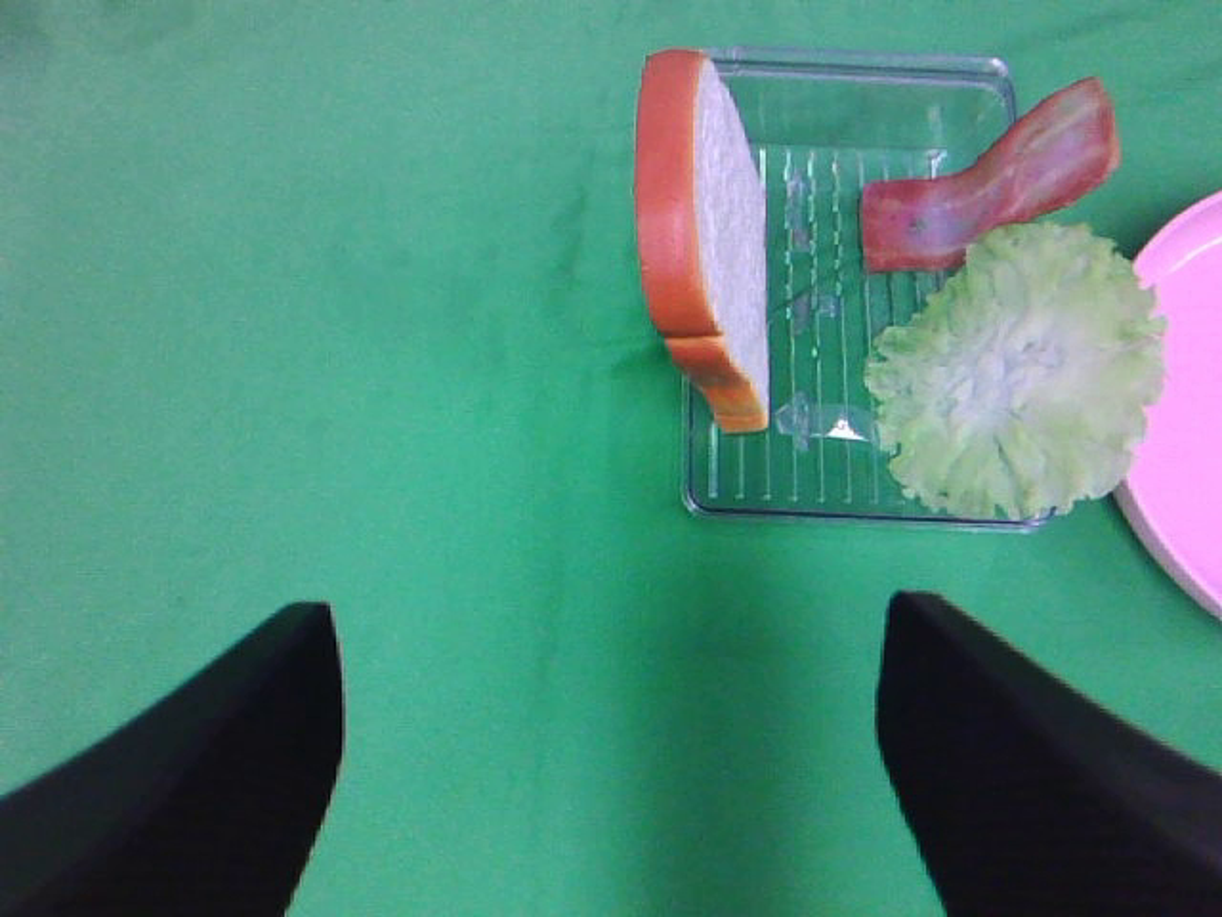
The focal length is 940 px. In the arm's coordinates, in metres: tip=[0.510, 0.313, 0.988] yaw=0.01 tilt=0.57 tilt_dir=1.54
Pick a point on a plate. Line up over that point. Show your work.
Plate: pixel (1169, 497)
Going straight down, the gripper lands at: (572, 631)
Gap right in the image: about 0.240 m
Gap up in the image: about 0.056 m
Image right, in the arm's axes = (cos(yaw), sin(yaw)) = (cos(0.01), sin(0.01)) = (1.000, 0.010)
Image up, in the arm's axes = (-sin(yaw), cos(yaw)) = (-0.010, 1.000)
Move = gap right * image right + gap up * image up = 0.240 * (1.000, 0.010) + 0.056 * (-0.010, 1.000) = (0.239, 0.058) m
Target = tip + move = (0.510, 0.313) + (0.239, 0.058) = (0.749, 0.371) m
Length of the move = sqrt(0.239^2 + 0.058^2) = 0.246 m
Lined up already (within 0.02 m)? 0.246 >= 0.02, so no
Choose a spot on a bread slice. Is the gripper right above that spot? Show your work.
Bread slice: pixel (697, 180)
Going straight down, the gripper lands at: (572, 631)
Gap right in the image: about 0.033 m
Gap up in the image: about 0.136 m
Image right, in the arm's axes = (cos(yaw), sin(yaw)) = (cos(0.01), sin(0.01)) = (1.000, 0.010)
Image up, in the arm's axes = (-sin(yaw), cos(yaw)) = (-0.010, 1.000)
Move = gap right * image right + gap up * image up = 0.033 * (1.000, 0.010) + 0.136 * (-0.010, 1.000) = (0.032, 0.136) m
Target = tip + move = (0.510, 0.313) + (0.032, 0.136) = (0.542, 0.449) m
Length of the move = sqrt(0.032^2 + 0.136^2) = 0.140 m
Lined up (within 0.02 m)? 0.140 >= 0.02, so no
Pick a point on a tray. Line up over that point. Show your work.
Tray: pixel (833, 119)
Going straight down, the gripper lands at: (572, 631)
Gap right in the image: about 0.110 m
Gap up in the image: about 0.221 m
Image right, in the arm's axes = (cos(yaw), sin(yaw)) = (cos(0.01), sin(0.01)) = (1.000, 0.010)
Image up, in the arm's axes = (-sin(yaw), cos(yaw)) = (-0.010, 1.000)
Move = gap right * image right + gap up * image up = 0.110 * (1.000, 0.010) + 0.221 * (-0.010, 1.000) = (0.108, 0.222) m
Target = tip + move = (0.510, 0.313) + (0.108, 0.222) = (0.618, 0.535) m
Length of the move = sqrt(0.108^2 + 0.222^2) = 0.247 m
Lined up already (within 0.02 m)? 0.247 >= 0.02, so no
